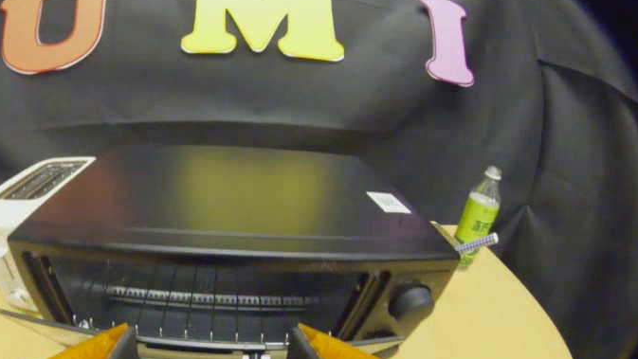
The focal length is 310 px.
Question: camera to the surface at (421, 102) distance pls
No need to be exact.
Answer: 28 in

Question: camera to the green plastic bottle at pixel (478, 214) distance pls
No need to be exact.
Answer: 18 in

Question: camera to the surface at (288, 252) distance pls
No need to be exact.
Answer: 7 in

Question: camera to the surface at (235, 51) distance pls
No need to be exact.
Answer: 23 in

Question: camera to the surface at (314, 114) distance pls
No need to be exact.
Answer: 25 in

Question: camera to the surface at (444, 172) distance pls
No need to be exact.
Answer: 31 in

